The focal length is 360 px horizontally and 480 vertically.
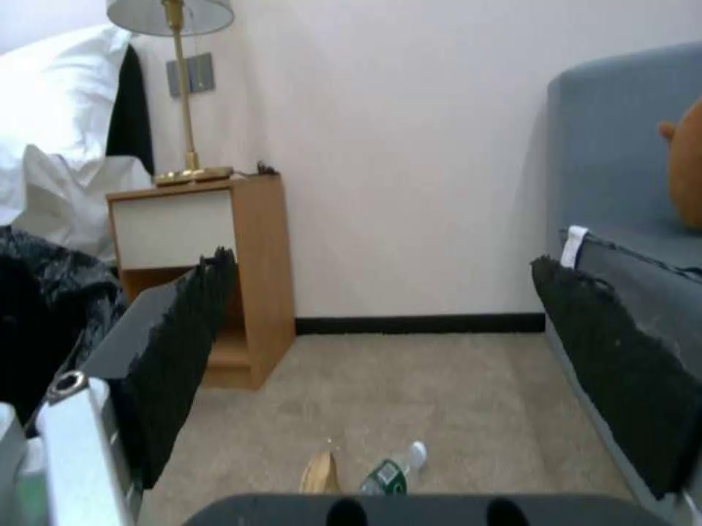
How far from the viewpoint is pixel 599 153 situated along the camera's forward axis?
2.827 feet

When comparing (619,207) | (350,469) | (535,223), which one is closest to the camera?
(350,469)

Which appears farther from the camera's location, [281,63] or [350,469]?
[281,63]

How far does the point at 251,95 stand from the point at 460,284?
33.55 inches

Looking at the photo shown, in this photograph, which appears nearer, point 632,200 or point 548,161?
point 632,200

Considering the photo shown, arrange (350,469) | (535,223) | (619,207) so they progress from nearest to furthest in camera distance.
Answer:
(350,469) < (619,207) < (535,223)

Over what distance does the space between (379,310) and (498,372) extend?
0.421 meters

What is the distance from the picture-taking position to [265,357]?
41.65 inches

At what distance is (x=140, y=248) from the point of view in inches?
39.21

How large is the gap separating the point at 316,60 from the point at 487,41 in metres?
0.522

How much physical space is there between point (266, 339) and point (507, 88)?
90.2 centimetres

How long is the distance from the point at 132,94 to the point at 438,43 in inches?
41.61

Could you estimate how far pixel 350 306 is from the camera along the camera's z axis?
126.2cm

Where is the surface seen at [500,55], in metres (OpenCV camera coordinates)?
(0.431, -0.457, 1.023)

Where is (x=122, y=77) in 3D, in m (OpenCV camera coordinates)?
(-0.801, -0.493, 1.226)

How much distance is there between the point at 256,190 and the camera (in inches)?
40.54

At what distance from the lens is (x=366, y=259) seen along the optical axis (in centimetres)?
121.9

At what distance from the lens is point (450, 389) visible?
0.923 metres

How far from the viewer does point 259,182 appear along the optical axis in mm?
1053

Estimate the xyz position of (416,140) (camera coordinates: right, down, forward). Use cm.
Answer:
(20.3, -29.5, 111.6)

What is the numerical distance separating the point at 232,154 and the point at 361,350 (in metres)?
0.689

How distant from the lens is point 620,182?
853mm
